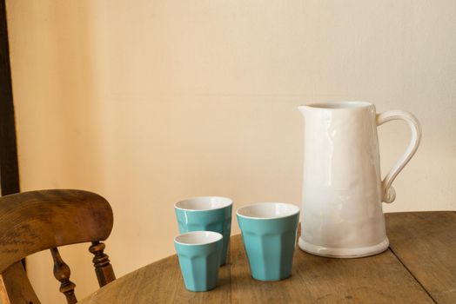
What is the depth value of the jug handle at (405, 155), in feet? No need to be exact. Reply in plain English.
It's roughly 5 feet from the lens.
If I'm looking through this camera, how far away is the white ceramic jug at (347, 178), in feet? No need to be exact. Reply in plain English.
Approximately 5 feet.
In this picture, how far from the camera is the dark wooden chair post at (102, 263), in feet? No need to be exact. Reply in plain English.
I'd say 5 feet.
